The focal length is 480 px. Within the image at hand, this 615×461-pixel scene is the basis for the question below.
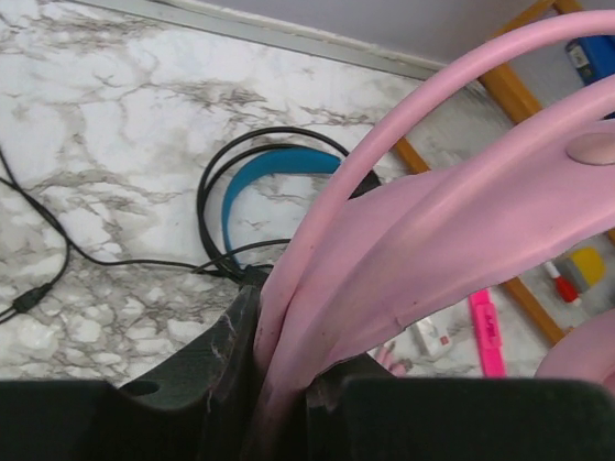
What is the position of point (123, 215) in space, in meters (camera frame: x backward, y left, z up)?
(-0.475, 0.184, 0.015)

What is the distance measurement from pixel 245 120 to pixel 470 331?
13.77 inches

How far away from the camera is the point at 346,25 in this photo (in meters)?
0.580

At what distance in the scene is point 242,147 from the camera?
525 mm

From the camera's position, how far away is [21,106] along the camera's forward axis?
18.68 inches

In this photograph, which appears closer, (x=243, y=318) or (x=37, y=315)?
(x=243, y=318)

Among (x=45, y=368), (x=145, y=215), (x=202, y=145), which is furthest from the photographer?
(x=202, y=145)

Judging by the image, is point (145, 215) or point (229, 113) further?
point (229, 113)

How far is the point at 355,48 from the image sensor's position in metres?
0.599

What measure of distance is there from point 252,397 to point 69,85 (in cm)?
49.3

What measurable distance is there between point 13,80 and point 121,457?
55.0 cm

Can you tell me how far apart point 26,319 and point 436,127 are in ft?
1.632

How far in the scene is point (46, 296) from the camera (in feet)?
1.441

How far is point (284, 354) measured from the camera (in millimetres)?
91

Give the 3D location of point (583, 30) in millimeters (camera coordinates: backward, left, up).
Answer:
(-96, -56, 40)

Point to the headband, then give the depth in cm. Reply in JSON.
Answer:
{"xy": [450, 204], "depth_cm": 8.2}

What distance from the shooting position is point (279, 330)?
10.0cm

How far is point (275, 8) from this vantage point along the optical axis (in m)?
0.561
